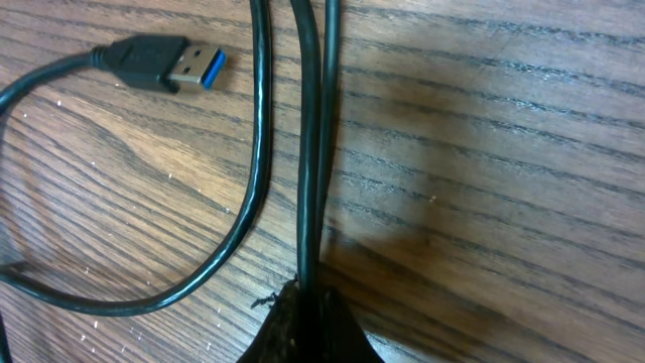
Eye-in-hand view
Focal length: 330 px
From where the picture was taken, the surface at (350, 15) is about 9cm away.
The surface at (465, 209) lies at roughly 8cm from the camera.
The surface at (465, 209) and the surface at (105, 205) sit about 12cm from each other.
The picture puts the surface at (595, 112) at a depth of 7cm.
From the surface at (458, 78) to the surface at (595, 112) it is 3cm.
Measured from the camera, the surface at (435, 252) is 9cm away.
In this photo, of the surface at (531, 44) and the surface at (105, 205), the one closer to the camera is the surface at (531, 44).
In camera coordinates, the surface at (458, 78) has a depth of 8cm.
